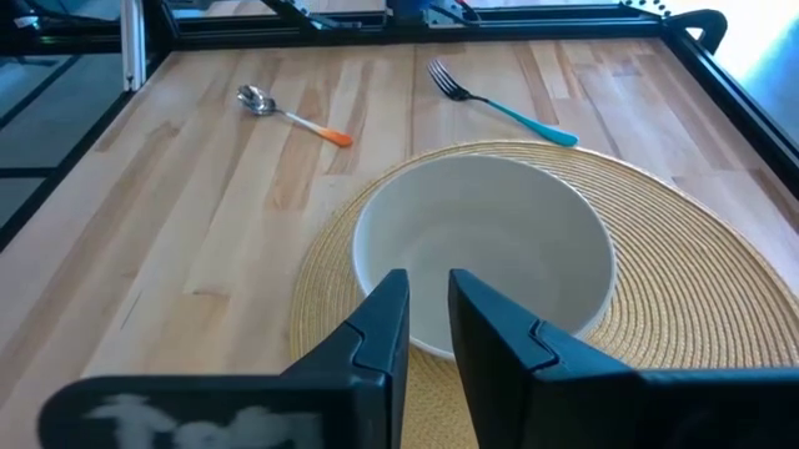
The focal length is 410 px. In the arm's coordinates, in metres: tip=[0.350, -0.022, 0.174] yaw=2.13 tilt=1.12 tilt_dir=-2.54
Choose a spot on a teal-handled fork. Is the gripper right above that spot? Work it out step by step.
Teal-handled fork: at (451, 87)
Where the gripper would land: below the picture
Gap right in the picture ≈ 0.041 m
Gap up in the picture ≈ 0.404 m
Picture right, in the arm's axes = (cos(yaw), sin(yaw)) = (cos(2.13), sin(2.13)) = (-0.531, 0.848)
Picture up, in the arm's axes = (-sin(yaw), cos(yaw)) = (-0.848, -0.531)
Move = gap right × picture right + gap up × picture up = 0.041 × (-0.531, 0.848) + 0.404 × (-0.848, -0.531) = (-0.364, -0.180) m
Target = tip + move = (0.350, -0.022) + (-0.364, -0.180) = (-0.014, -0.202) m
Length of the move = √((-0.364)² + (-0.180)²) = 0.406 m
Lined up (within 0.02 m)? 0.406 ≥ 0.02, so no
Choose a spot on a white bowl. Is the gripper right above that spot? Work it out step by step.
White bowl: at (478, 213)
Where the gripper would land: below the picture
Gap right in the picture ≈ 0.044 m
Gap up in the picture ≈ 0.178 m
Picture right, in the arm's axes = (cos(yaw), sin(yaw)) = (cos(2.13), sin(2.13)) = (-0.531, 0.848)
Picture up, in the arm's axes = (-sin(yaw), cos(yaw)) = (-0.848, -0.531)
Move = gap right × picture right + gap up × picture up = 0.044 × (-0.531, 0.848) + 0.178 × (-0.848, -0.531) = (-0.174, -0.057) m
Target = tip + move = (0.350, -0.022) + (-0.174, -0.057) = (0.176, -0.079) m
Length of the move = √((-0.174)² + (-0.057)²) = 0.183 m
Lined up (within 0.02 m)? 0.183 ≥ 0.02, so no
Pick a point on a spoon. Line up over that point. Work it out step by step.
Spoon: at (262, 105)
Where the gripper would land: below the picture
Gap right in the picture ≈ -0.184 m
Gap up in the picture ≈ 0.368 m
Picture right, in the arm's axes = (cos(yaw), sin(yaw)) = (cos(2.13), sin(2.13)) = (-0.531, 0.848)
Picture up, in the arm's axes = (-sin(yaw), cos(yaw)) = (-0.848, -0.531)
Move = gap right × picture right + gap up × picture up = -0.184 × (-0.531, 0.848) + 0.368 × (-0.848, -0.531) = (-0.214, -0.351) m
Target = tip + move = (0.350, -0.022) + (-0.214, -0.351) = (0.136, -0.373) m
Length of the move = √((-0.214)² + (-0.351)²) = 0.411 m
Lined up before moving (within 0.02 m)? 0.411 ≥ 0.02, so no
